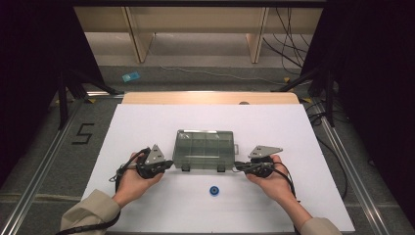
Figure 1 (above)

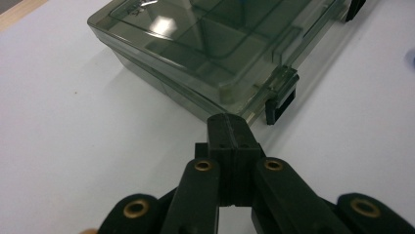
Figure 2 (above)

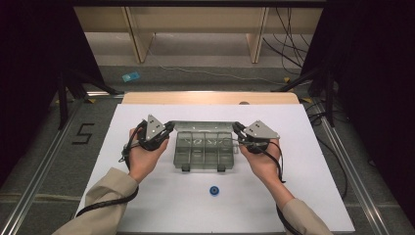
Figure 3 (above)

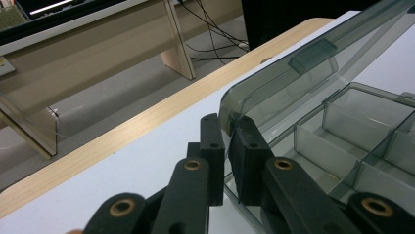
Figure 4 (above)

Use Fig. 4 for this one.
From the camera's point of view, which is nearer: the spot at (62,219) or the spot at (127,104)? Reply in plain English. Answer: The spot at (62,219) is the nearer one.
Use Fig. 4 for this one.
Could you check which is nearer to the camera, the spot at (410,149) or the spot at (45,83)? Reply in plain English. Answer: The spot at (410,149), it seems.
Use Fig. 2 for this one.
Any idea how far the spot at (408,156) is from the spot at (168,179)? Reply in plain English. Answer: Around 144mm.
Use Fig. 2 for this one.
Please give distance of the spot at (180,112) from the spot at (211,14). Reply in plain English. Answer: I get 74mm.
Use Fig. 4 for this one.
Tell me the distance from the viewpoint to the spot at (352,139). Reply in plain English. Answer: Roughly 220mm.
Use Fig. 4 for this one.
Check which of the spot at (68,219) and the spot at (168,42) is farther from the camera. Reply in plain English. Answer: The spot at (168,42) is deeper.
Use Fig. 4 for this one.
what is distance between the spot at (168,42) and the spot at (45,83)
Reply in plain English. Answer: About 826mm.
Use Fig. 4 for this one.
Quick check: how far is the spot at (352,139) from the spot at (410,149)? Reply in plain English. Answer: The distance is about 47mm.
